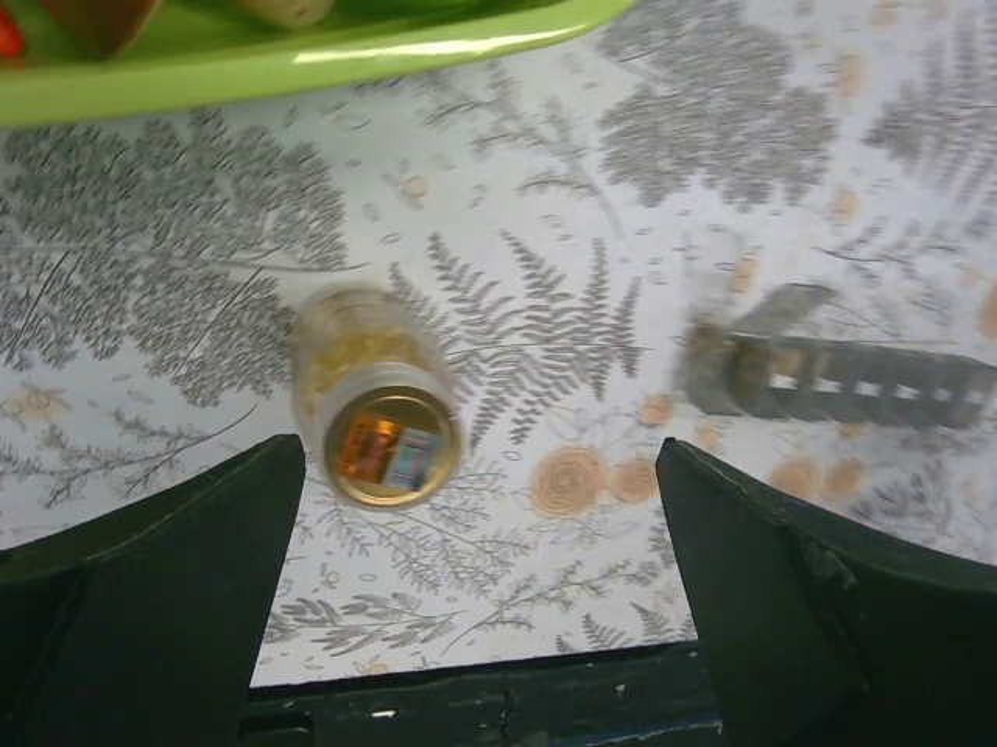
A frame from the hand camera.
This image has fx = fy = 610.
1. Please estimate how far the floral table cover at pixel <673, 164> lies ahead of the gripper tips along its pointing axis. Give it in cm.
Around 15.6 centimeters
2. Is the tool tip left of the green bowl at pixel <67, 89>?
No
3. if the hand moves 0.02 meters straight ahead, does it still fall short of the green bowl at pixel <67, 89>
Yes
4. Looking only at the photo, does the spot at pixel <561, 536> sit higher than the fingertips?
No
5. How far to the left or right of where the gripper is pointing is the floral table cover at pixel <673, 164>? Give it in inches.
3.2 inches right
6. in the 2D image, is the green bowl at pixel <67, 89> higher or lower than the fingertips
Higher
